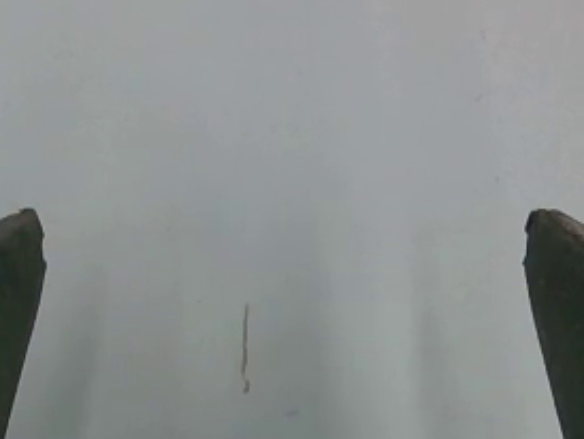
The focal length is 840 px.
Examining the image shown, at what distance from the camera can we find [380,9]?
1.012 feet

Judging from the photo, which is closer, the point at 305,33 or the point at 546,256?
the point at 546,256

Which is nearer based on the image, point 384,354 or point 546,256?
point 546,256

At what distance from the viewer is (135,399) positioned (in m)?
0.234

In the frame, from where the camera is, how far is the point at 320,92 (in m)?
0.288

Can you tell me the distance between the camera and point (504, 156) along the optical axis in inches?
10.75

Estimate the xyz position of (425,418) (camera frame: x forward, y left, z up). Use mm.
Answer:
(231, -36, -53)

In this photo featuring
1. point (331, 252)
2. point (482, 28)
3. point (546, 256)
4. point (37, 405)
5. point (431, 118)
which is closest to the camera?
point (546, 256)

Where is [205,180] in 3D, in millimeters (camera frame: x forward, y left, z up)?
(270, 28, 13)

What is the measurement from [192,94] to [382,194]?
7.6cm

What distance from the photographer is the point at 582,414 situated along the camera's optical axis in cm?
12.5

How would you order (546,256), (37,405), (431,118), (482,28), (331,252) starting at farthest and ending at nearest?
(482,28) > (431,118) > (331,252) > (37,405) > (546,256)

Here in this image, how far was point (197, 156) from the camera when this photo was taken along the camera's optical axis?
0.902ft

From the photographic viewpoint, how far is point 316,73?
0.961 ft

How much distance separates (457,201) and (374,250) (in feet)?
0.106

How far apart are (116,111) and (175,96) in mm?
21

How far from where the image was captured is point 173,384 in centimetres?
23.6

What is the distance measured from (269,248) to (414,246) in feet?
0.145

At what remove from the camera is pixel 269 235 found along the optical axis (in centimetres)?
26.0

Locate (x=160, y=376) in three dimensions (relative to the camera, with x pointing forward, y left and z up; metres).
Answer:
(0.237, 0.037, -0.043)

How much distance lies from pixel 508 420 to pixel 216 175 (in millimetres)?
115

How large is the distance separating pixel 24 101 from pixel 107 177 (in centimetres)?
4.7

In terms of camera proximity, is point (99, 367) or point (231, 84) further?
point (231, 84)
